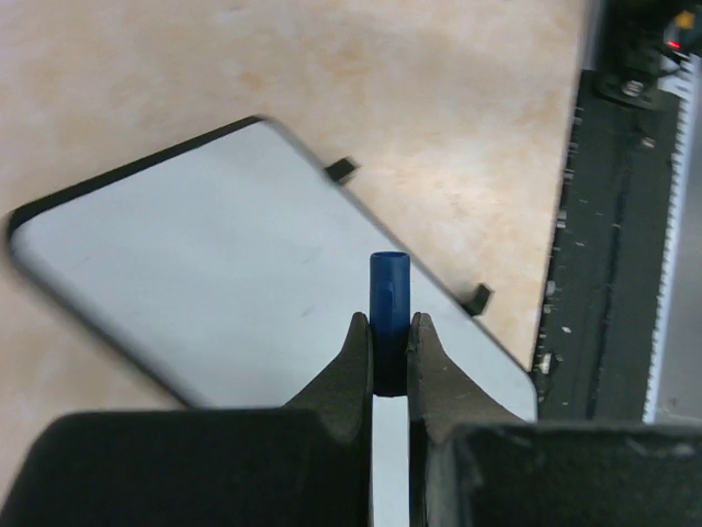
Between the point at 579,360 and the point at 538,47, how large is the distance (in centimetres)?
28.6

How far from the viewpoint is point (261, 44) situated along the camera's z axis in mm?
376

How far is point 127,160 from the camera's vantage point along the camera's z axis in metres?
0.354

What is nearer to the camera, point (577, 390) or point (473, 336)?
point (473, 336)

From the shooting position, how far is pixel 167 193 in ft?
0.769

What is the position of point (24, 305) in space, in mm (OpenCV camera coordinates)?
(-218, 28, 338)

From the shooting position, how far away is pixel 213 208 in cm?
24.8

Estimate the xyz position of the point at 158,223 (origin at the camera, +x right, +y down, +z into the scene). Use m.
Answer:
(-0.085, -0.018, 0.219)

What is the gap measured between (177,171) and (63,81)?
17.6 cm

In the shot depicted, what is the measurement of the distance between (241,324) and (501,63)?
1.107ft

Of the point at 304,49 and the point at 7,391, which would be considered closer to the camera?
the point at 7,391

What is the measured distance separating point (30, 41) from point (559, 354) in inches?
18.57

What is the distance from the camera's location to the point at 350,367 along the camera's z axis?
9.9cm

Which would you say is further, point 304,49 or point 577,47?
point 577,47

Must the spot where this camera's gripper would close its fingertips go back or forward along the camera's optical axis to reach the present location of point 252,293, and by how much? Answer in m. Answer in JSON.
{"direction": "forward", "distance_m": 0.082}

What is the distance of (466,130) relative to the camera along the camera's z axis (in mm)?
401

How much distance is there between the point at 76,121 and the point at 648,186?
48.2 cm

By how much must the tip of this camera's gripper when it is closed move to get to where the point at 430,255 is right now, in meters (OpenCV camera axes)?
(0.052, -0.026, 0.240)

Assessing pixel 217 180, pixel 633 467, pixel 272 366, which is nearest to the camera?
pixel 633 467

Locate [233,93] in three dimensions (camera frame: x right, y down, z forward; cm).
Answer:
(-8.9, -12.9, 37.0)

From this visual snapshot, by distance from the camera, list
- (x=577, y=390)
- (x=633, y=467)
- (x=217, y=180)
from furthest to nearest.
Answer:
(x=577, y=390) > (x=217, y=180) > (x=633, y=467)

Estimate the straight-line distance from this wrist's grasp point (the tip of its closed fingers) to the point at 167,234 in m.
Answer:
0.123

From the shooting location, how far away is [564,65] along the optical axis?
42.2cm

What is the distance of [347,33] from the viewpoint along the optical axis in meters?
0.388

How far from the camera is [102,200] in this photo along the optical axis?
0.682 feet

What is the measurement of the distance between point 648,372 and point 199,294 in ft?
1.322

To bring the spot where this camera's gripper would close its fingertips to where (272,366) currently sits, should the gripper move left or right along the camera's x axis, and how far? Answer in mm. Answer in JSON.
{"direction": "left", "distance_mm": 48}
